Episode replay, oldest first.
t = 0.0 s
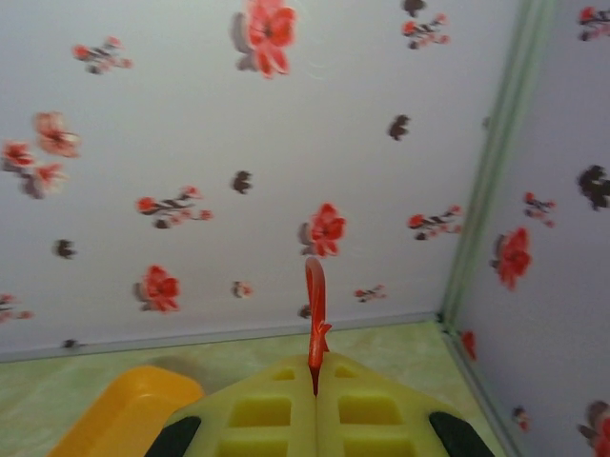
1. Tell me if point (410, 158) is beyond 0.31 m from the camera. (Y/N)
Y
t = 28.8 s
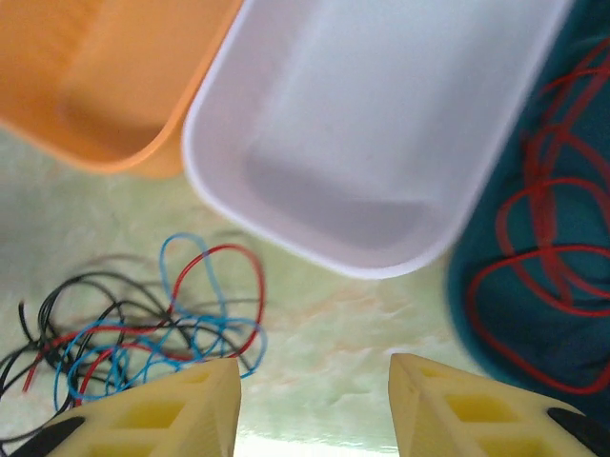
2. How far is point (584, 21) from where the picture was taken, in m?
0.234 m
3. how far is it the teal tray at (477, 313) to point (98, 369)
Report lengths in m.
0.270 m
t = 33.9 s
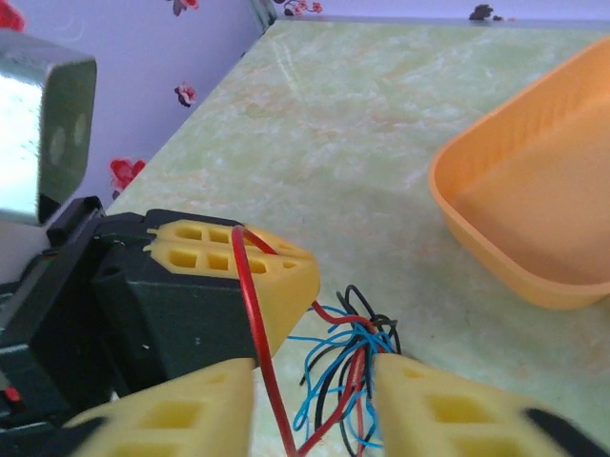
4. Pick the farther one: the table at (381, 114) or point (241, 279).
the table at (381, 114)
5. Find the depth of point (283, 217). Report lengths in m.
0.421 m
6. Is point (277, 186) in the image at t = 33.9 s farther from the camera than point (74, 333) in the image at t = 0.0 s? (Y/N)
N
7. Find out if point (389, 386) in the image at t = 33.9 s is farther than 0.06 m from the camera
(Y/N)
Y
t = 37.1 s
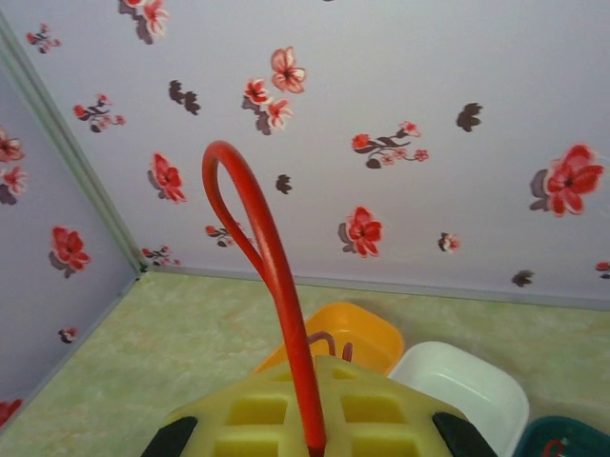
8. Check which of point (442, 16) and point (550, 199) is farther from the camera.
point (550, 199)
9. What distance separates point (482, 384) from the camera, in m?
0.517 m
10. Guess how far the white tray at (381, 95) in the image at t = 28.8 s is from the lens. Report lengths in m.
0.261 m
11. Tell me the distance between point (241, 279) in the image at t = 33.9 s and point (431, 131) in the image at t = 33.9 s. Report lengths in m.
0.358 m
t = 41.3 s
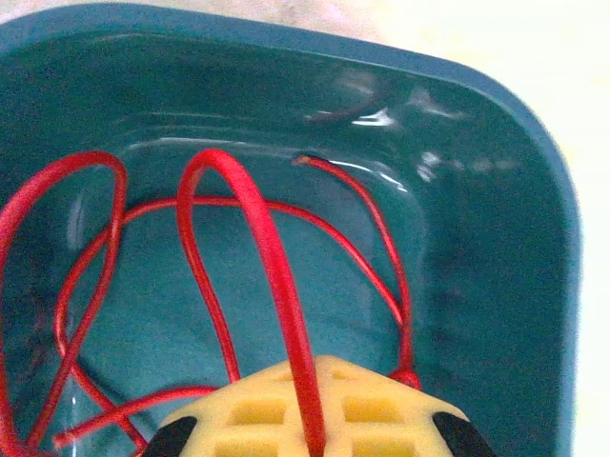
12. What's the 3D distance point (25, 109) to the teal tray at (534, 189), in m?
0.132 m
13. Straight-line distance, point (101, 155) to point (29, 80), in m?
0.042 m
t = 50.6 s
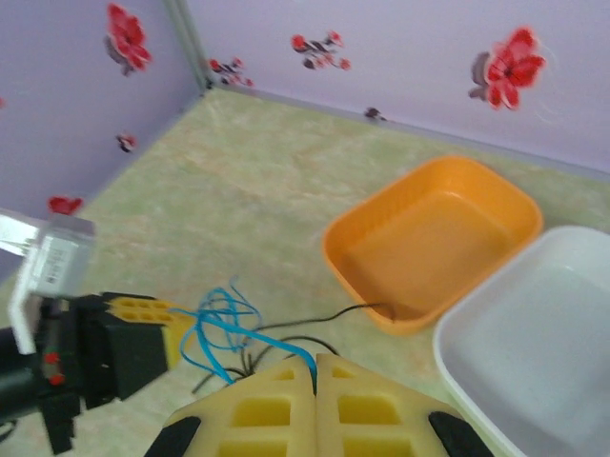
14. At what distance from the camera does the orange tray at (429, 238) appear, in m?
0.494 m
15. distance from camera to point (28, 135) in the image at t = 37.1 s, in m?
0.723 m
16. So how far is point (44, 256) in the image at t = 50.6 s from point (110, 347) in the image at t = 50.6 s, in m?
0.069 m
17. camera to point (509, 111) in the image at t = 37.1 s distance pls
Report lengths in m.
0.508 m
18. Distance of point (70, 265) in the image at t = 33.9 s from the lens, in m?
0.119 m
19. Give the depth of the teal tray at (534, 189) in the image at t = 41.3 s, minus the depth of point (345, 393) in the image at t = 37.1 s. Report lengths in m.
0.036 m
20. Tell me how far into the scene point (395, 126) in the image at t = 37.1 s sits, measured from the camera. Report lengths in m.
0.569 m
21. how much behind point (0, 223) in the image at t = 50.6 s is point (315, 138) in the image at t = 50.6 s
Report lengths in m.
0.434 m
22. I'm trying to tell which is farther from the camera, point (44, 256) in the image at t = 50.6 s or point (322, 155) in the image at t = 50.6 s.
point (322, 155) in the image at t = 50.6 s
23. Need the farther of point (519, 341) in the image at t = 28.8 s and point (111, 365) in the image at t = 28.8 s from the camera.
point (111, 365) in the image at t = 28.8 s
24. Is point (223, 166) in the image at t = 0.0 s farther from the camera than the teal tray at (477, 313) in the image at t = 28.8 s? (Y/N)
Y
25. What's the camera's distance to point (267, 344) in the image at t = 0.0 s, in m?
0.738 m
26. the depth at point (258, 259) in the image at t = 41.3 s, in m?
0.144 m
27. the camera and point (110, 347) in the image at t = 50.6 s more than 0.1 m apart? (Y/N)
Y
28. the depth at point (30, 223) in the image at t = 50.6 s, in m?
0.217 m
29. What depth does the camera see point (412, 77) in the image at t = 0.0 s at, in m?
0.557 m
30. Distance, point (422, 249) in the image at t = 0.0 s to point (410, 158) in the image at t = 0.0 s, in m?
0.200 m
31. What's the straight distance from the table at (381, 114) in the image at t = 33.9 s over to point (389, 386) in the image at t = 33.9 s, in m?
0.419 m
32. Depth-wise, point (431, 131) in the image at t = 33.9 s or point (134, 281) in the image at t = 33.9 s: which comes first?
point (134, 281) in the image at t = 33.9 s
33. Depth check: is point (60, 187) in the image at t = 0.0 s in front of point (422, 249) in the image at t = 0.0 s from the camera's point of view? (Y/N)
Y
